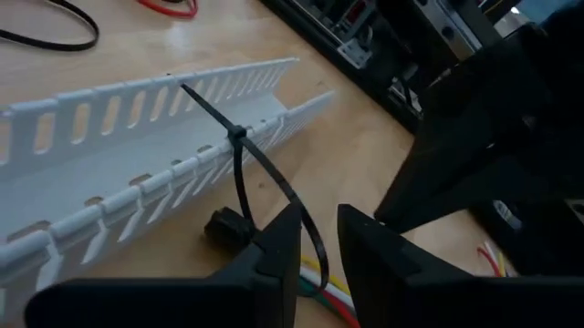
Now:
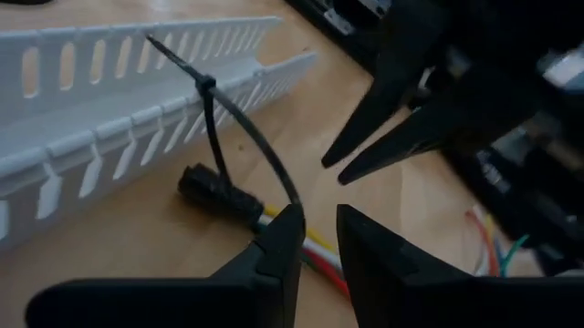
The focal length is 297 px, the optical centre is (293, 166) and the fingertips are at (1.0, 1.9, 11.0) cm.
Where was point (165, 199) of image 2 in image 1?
[191, 240]
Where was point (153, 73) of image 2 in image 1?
[183, 114]
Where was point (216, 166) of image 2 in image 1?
[241, 210]
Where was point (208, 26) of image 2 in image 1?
[235, 72]
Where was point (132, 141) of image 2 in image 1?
[170, 191]
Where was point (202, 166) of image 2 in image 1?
[228, 209]
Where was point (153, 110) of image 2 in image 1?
[191, 162]
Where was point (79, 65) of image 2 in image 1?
[121, 113]
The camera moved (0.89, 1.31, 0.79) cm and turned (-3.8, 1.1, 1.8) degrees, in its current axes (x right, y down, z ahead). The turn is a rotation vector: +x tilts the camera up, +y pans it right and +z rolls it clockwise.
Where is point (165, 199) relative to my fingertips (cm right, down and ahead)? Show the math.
Same point in image 1: (191, 240)
Lens distortion: small
With the camera's turn undone = (191, 240) rotated by (3.8, -1.1, -1.8) degrees = (188, 223)
Shift in y = 223 - 199 = 24 px
Pixels from centre = 223 - 166 = 57 px
Depth = (focal length * move down - pixels from centre * move ahead) / shift = (297 * 1.31 - 57 * 0.79) / 24 = (389.07 - 45.03) / 24 = 344.04 / 24 = 14.3 cm
Right of the camera = (x - centre x) * depth / focal length = (165 - 293) * 14.3 / 297 = -6.2 cm
Down from the camera = (y - centre y) * depth / focal length = (199 - 166) * 14.3 / 297 = 1.6 cm
Offset = (right, down, depth) - fingertips = (-6.2, 1.6, 14.3) - (1.0, 1.9, 11.0) = (-7.2, -0.3, 3.3) cm
Would the fingertips close on that exact spot? no
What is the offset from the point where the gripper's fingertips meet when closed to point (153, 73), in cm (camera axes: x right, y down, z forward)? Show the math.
Same point in image 1: (183, 114)
Lens distortion: small
With the camera's turn undone = (183, 114) rotated by (3.8, -1.1, -1.8) degrees = (173, 97)
Shift in y = 97 - 73 = 24 px
Pixels from centre = 97 - 166 = -69 px
Depth = (focal length * move down - pixels from centre * move ahead) / shift = (297 * 1.31 - (-69) * 0.79) / 24 = (389.07 - (-54.51)) / 24 = 443.58 / 24 = 18.5 cm
Right of the camera = (x - centre x) * depth / focal length = (153 - 293) * 18.5 / 297 = -8.7 cm
Down from the camera = (y - centre y) * depth / focal length = (73 - 166) * 18.5 / 297 = -5.8 cm
Offset = (right, down, depth) - fingertips = (-8.7, -5.8, 18.5) - (1.0, 1.9, 11.0) = (-9.7, -7.7, 7.5) cm
Would the fingertips close on that exact spot? no
